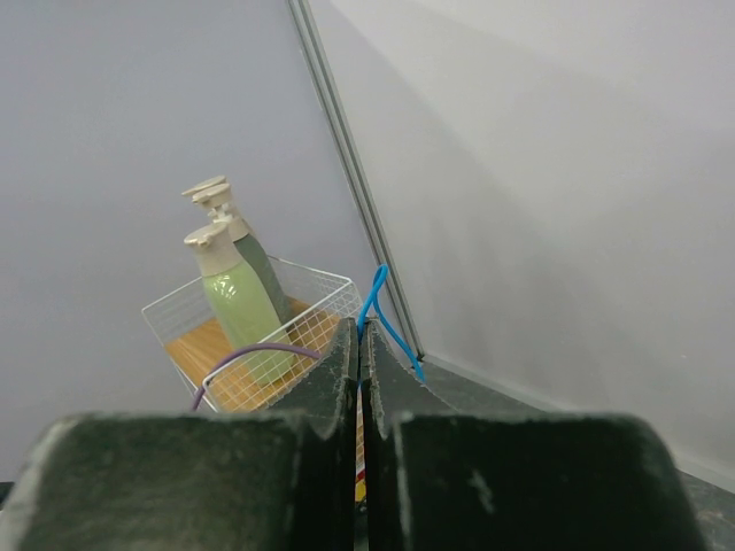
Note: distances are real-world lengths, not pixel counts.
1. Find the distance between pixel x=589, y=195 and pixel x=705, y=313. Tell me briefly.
Approximately 21.2 cm.
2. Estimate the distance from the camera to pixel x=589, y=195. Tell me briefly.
Roughly 61.9 cm.
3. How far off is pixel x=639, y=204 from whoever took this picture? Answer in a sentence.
It's 57.4 cm away.
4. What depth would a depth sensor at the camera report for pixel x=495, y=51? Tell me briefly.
Around 61.8 cm.
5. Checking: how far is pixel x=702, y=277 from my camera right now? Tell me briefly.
Approximately 55.9 cm.
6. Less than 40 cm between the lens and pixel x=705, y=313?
No.
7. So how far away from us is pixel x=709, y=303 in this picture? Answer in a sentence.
It's about 56.9 cm away.
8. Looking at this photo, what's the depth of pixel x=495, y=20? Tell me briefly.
Maybe 59.8 cm.
